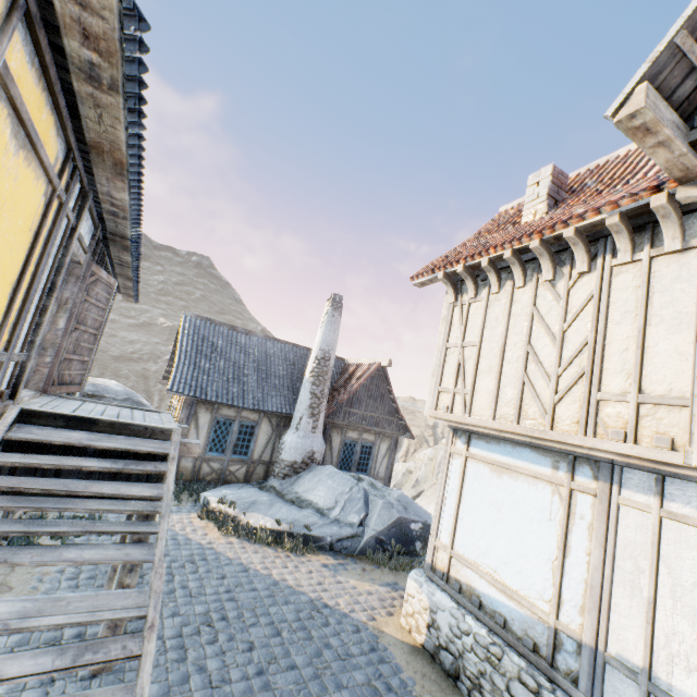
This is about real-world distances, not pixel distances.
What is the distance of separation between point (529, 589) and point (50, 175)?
25.2ft

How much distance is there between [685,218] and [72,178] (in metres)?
7.02

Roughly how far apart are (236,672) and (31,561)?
3442mm

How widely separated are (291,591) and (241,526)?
2696 mm

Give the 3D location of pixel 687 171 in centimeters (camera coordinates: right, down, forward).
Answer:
(348, -182, 357)

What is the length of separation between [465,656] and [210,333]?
1253 centimetres

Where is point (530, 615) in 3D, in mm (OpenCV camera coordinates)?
(2603, 3815, 4973)

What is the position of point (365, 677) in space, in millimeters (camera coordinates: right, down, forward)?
(253, 4933, 5219)

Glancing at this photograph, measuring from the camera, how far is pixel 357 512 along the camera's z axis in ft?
34.0

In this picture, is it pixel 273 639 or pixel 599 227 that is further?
pixel 273 639

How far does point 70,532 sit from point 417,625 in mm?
6046

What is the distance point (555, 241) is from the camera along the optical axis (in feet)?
17.3

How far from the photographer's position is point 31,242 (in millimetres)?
3369

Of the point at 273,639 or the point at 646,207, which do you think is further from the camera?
the point at 273,639

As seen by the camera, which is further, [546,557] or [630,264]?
[546,557]

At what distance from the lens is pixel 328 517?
406 inches

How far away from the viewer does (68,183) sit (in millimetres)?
3844

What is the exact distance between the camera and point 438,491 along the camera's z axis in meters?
7.11

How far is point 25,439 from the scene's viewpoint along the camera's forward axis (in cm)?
373

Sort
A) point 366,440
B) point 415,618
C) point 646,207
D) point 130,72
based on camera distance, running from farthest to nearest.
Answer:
1. point 366,440
2. point 415,618
3. point 646,207
4. point 130,72

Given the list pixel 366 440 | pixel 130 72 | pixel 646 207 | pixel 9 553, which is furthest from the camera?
pixel 366 440

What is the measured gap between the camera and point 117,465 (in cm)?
401

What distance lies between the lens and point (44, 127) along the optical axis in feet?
9.52
